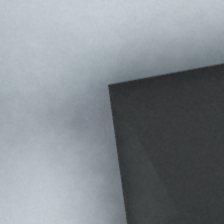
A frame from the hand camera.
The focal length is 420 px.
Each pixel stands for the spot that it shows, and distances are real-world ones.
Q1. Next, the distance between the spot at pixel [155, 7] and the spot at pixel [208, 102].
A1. about 41 mm

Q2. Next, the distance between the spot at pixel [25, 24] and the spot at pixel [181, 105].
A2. about 58 mm

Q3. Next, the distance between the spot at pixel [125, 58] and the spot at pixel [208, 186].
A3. about 72 mm

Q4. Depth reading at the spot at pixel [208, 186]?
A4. about 91 mm

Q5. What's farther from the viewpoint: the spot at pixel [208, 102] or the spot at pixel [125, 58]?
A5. the spot at pixel [125, 58]

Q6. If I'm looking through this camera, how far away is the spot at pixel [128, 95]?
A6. about 142 mm

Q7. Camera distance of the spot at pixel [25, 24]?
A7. about 140 mm

